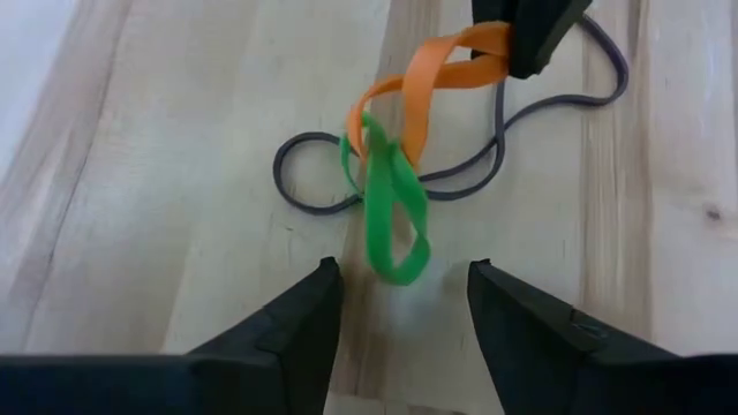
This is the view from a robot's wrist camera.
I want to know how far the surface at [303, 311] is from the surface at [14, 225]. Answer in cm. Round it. 8 cm
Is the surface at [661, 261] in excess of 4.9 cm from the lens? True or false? true
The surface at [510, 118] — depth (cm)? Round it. 11 cm
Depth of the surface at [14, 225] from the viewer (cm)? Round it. 10 cm
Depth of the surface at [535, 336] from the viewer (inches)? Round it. 3 in
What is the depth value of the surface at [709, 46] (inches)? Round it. 5 in
